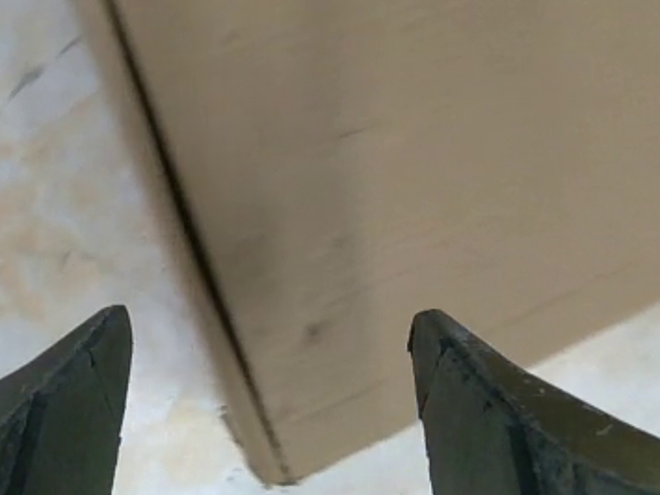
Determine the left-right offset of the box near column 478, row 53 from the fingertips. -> 52 millimetres right
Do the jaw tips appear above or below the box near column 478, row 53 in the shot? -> below
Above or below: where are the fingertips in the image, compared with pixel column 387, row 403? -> above
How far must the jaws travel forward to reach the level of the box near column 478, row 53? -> approx. 81 millimetres
